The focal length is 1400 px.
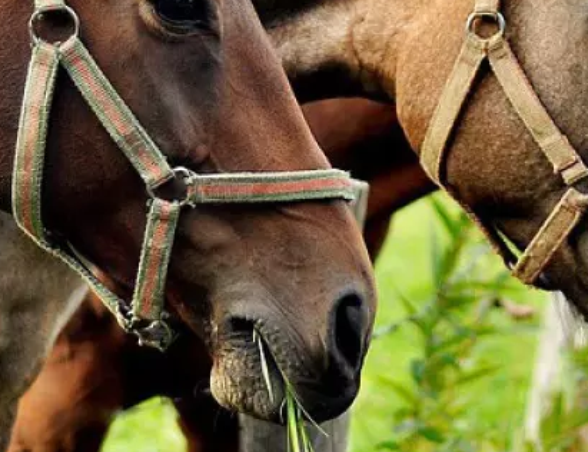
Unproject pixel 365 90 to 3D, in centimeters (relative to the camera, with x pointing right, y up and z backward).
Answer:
(17, 31, -323)

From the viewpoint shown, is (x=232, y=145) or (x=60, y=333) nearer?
(x=232, y=145)

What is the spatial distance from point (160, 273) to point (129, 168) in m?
0.18

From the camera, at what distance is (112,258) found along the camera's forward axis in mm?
2365

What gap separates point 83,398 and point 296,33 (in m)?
1.20

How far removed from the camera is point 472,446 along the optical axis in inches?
159

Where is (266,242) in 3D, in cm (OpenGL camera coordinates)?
(-4, -3, -229)

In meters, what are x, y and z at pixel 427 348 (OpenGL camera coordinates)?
(0.36, -0.33, -3.81)

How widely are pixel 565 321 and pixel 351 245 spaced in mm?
1933

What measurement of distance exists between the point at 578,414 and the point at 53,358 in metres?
1.45

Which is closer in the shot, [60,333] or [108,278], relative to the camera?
[108,278]

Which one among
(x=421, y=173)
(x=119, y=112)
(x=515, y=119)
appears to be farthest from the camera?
(x=421, y=173)

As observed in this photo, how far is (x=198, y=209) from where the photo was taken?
2282 mm

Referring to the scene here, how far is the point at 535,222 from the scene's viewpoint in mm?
2902

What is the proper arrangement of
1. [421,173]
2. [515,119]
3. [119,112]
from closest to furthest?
[119,112] → [515,119] → [421,173]

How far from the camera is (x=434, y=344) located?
3828 mm

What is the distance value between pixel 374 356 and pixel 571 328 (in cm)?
419

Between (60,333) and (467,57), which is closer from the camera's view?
(467,57)

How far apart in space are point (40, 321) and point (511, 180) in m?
1.05

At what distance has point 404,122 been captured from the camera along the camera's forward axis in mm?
3065

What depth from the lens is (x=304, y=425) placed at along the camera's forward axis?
241cm

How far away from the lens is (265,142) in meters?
2.33

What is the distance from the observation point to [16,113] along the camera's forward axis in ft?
7.53
